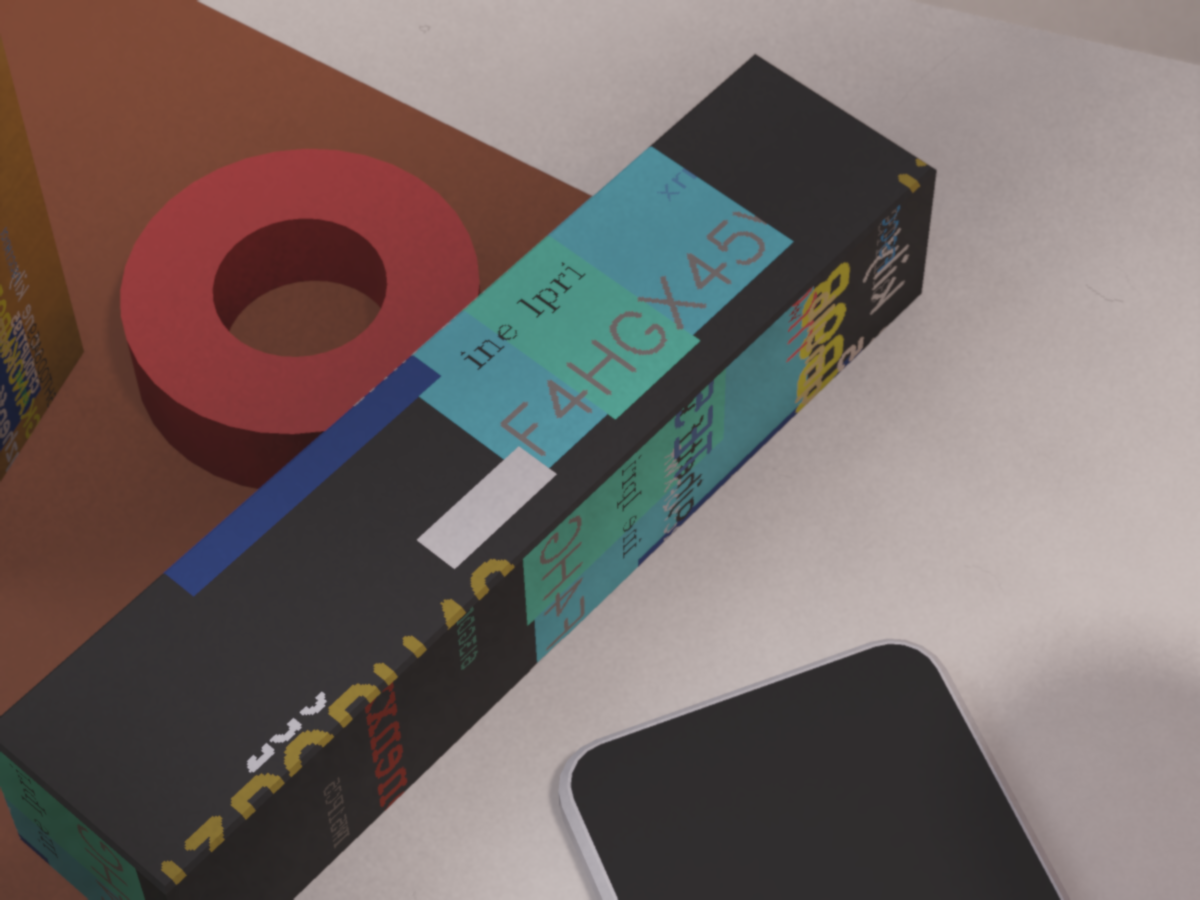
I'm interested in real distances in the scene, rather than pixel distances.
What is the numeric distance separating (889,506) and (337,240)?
0.114m

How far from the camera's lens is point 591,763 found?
50.3cm

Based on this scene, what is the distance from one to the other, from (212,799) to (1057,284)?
200 millimetres

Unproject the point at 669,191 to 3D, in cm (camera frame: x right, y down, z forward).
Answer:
(1.2, -4.6, 53.4)

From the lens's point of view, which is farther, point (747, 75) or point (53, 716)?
point (747, 75)

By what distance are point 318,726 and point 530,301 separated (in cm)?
9.0

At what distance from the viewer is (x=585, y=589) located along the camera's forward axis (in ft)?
1.704

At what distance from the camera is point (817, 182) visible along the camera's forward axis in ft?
1.753

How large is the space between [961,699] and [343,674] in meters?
0.108

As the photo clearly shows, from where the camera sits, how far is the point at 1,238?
1.686 ft

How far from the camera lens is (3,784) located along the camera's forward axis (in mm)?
486

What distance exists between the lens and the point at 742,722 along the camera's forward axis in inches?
19.95

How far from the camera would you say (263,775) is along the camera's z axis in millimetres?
468

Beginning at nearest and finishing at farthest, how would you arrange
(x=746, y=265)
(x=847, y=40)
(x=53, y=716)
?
(x=53, y=716), (x=746, y=265), (x=847, y=40)

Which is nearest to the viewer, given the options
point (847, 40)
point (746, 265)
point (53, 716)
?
point (53, 716)

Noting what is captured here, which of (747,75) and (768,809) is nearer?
(768,809)

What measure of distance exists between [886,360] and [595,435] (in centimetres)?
7.9

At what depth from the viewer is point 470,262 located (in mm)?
549

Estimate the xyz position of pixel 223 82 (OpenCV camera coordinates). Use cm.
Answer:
(-7.6, -7.4, 60.0)

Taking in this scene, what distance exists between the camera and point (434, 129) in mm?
593

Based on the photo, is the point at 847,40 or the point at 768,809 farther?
the point at 847,40

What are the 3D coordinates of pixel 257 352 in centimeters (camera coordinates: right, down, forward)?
(-6.2, -1.8, 53.8)

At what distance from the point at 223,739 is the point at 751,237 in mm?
132
